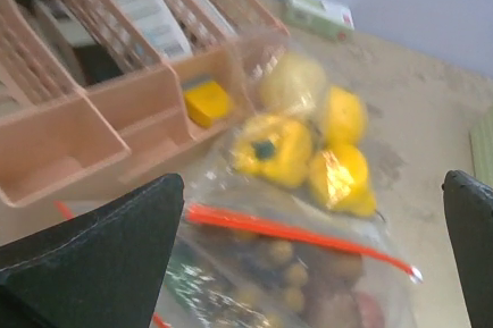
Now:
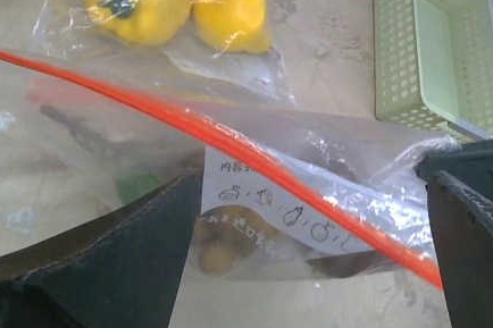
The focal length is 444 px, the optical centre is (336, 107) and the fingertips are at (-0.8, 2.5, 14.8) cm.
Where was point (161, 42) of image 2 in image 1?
[291, 186]
